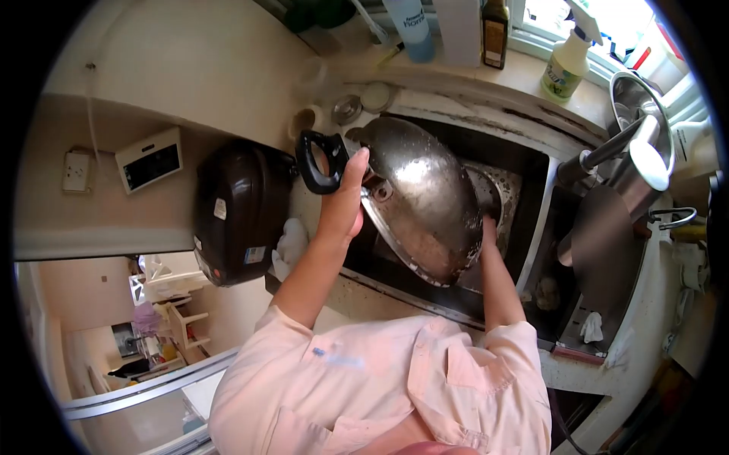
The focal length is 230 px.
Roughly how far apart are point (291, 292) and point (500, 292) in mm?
349

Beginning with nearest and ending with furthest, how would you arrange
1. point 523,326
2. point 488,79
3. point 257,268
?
1. point 523,326
2. point 488,79
3. point 257,268

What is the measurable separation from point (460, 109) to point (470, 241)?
1.026ft

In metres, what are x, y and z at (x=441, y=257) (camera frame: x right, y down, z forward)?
(0.097, 0.034, 0.305)

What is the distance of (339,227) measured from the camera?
25.8cm

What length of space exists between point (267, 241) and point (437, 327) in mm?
427

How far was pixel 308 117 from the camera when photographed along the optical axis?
1.575ft

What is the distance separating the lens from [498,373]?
0.724ft

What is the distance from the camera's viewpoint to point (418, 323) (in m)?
0.354

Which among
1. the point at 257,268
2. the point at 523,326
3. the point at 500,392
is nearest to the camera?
the point at 500,392

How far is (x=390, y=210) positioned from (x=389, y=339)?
0.177 metres

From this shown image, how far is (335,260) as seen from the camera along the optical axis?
28.2cm

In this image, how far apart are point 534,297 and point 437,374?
1.794 ft

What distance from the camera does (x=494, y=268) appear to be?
406 millimetres

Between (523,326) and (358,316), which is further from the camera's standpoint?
(358,316)

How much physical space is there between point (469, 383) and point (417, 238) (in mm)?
195

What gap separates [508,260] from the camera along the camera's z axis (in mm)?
562

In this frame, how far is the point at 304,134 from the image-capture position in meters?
0.239

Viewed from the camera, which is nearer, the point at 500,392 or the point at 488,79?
the point at 500,392

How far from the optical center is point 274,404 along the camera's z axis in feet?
0.526

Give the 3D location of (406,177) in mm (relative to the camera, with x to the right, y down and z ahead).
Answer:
(46, -68, 283)

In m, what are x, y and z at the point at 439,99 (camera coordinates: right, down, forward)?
(0.160, -0.303, 0.454)
